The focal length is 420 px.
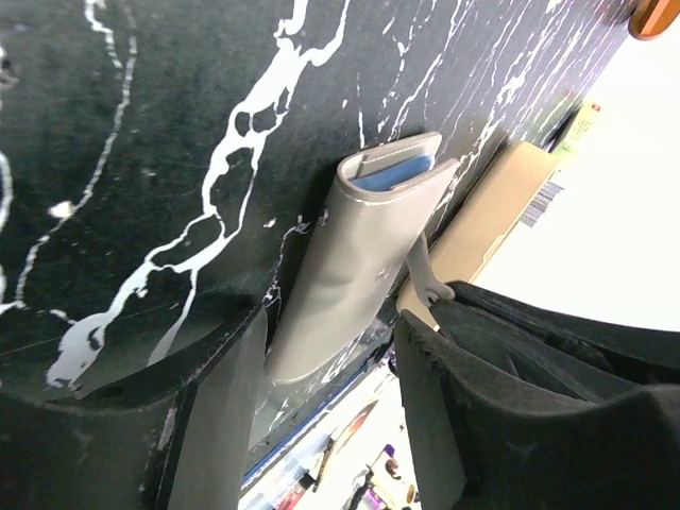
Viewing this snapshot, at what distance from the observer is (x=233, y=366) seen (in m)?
0.105

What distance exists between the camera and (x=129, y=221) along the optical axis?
0.079m

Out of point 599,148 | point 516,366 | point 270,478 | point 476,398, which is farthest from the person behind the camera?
point 599,148

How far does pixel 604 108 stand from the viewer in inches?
26.16

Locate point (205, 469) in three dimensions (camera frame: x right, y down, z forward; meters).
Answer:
(-0.026, 0.043, 0.083)

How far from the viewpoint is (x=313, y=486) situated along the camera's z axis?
2.859 feet

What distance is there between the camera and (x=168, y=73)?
0.219ft

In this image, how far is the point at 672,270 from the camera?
0.671 meters

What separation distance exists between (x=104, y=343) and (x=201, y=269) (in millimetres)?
28

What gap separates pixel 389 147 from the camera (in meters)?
0.146

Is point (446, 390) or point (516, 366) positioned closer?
point (446, 390)

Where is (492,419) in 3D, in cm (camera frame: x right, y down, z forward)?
(2.2, 2.2, 5.6)

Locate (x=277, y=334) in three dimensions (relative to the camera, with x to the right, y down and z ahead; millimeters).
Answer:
(-22, 31, 170)

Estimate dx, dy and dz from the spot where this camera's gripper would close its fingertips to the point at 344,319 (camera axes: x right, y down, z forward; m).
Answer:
(0.007, 0.008, 0.034)

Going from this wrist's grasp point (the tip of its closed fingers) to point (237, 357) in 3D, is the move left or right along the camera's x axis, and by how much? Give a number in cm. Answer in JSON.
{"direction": "left", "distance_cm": 2.3}

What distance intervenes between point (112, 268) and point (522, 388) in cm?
8.2

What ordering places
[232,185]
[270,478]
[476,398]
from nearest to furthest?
[476,398], [232,185], [270,478]

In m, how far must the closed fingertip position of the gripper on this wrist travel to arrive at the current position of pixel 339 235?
0.030

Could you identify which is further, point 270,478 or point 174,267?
point 270,478

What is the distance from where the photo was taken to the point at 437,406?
85 millimetres

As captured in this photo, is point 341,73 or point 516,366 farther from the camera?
point 516,366

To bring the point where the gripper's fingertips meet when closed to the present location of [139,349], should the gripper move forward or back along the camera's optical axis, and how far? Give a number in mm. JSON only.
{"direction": "back", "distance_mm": 42}

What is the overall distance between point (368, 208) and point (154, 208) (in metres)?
0.065

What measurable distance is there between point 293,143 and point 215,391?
62mm

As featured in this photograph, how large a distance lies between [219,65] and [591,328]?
17.7 centimetres

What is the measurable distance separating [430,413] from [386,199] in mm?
66

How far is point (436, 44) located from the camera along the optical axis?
135mm
